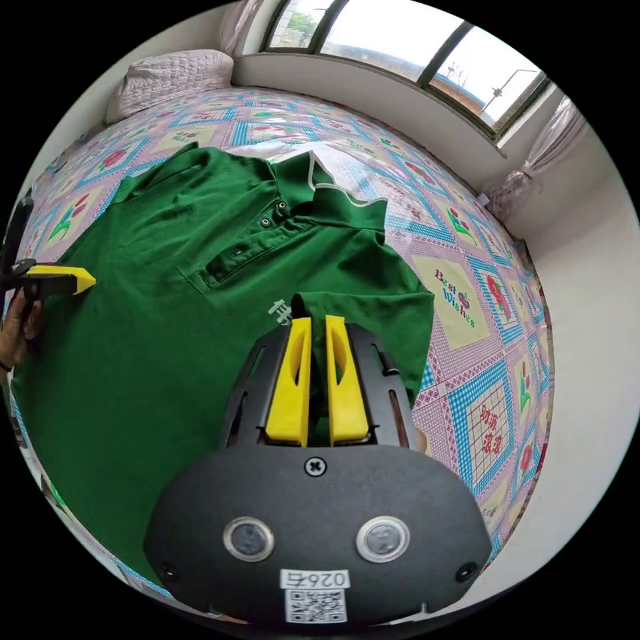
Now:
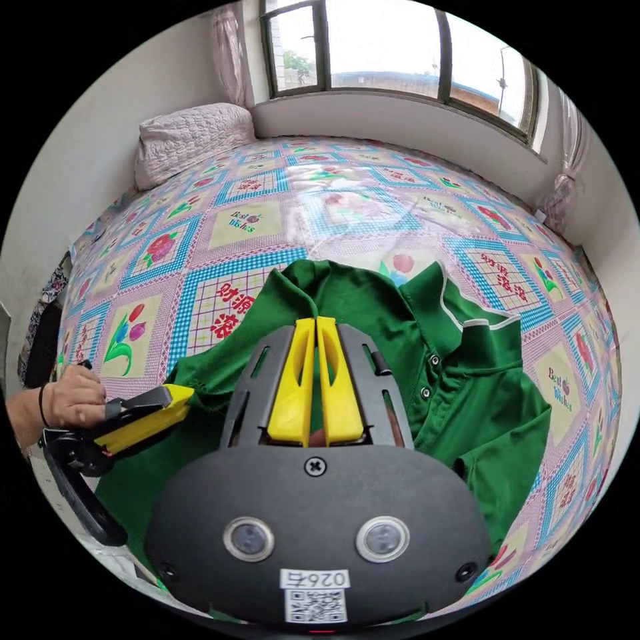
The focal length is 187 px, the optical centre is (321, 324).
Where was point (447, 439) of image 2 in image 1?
[279, 260]
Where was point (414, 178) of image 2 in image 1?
[352, 130]
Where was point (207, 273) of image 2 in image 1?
[142, 166]
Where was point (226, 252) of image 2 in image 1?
[162, 153]
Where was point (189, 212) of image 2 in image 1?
[144, 134]
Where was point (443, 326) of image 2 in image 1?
[301, 191]
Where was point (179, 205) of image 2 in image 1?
[138, 130]
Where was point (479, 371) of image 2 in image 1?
[326, 221]
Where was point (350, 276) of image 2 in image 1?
[240, 162]
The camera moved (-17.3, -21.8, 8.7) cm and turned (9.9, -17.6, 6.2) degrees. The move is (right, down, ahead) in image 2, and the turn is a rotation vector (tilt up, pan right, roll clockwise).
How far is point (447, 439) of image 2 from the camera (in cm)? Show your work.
In image 1: (279, 260)
Lens distortion: too large to triangulate
Depth ~ 21.1 cm
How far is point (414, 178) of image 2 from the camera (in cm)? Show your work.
In image 1: (352, 130)
Lens distortion: too large to triangulate
Depth ~ 68.2 cm
